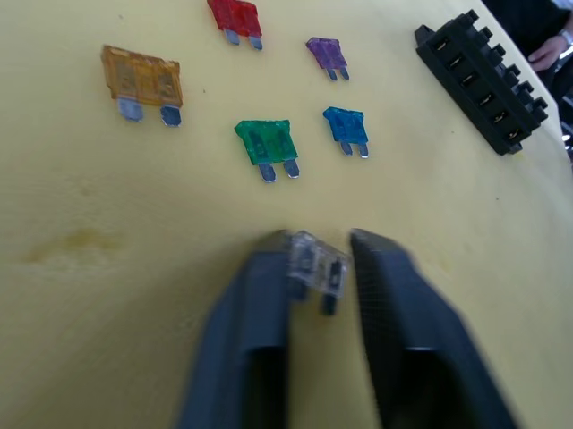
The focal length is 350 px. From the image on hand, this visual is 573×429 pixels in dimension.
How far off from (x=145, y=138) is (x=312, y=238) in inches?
2.12

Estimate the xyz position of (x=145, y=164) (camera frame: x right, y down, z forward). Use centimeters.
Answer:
(-3.6, -1.3, 9.0)

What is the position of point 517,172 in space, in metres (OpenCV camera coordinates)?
(0.168, -0.029, 0.252)

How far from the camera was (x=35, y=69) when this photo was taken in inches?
3.29

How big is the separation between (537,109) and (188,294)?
27.5 centimetres

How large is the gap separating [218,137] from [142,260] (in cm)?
4.5

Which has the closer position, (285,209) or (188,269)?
(188,269)

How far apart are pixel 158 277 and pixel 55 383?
2.7cm

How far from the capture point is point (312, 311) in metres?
0.093

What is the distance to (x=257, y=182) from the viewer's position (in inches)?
4.25

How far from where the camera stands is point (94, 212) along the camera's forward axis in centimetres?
7.9

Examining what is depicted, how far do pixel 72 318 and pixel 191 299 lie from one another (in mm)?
24

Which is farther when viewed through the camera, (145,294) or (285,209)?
(285,209)

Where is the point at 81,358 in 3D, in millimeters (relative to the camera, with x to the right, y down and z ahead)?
(-40, 28, 68)

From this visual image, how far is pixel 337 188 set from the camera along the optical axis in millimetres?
125

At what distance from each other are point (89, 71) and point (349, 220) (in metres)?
0.088

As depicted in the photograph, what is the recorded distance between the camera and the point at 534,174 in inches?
10.87

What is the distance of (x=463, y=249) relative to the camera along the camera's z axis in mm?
157

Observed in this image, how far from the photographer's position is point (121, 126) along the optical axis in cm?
9.0

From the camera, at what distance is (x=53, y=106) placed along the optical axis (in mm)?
82

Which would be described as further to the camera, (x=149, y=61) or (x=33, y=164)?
(x=149, y=61)
